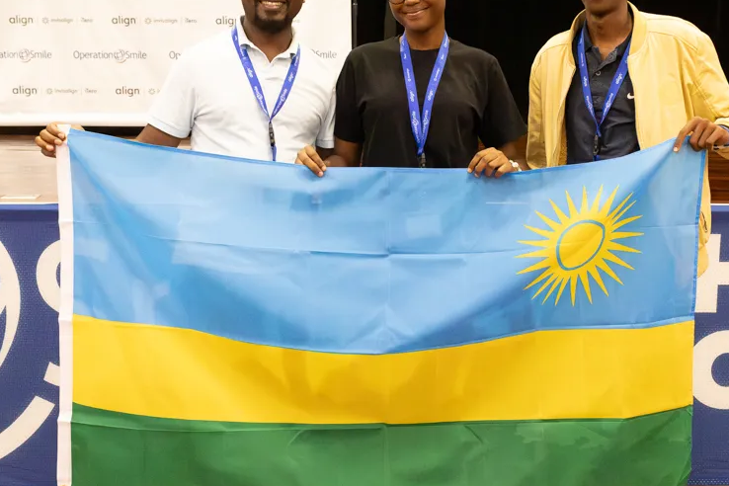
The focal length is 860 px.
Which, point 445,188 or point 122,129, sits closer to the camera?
point 445,188

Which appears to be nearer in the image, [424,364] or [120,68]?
[424,364]

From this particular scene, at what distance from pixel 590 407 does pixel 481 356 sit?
0.32m

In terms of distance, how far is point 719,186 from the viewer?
17.7 feet

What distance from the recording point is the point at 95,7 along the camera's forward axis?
7158mm

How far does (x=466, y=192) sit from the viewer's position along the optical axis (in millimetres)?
2239

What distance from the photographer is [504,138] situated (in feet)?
7.68

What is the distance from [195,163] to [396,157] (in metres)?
0.53

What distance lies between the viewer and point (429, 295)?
225 centimetres

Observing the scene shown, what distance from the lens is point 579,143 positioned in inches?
92.4

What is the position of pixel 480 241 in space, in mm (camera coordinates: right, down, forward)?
(303, -4, 2246)

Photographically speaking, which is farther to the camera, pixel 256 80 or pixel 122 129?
pixel 122 129

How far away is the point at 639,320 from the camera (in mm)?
2265

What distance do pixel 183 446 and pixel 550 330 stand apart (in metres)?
1.01

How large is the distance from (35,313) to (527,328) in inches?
59.8

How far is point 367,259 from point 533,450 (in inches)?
26.5

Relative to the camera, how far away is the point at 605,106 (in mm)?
2271

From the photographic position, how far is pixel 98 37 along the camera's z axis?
7212 mm

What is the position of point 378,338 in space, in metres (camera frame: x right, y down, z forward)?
(0.04, 0.25, 2.25)

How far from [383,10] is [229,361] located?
626 cm

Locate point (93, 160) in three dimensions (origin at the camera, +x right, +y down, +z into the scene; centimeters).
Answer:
(-70, -21, 224)
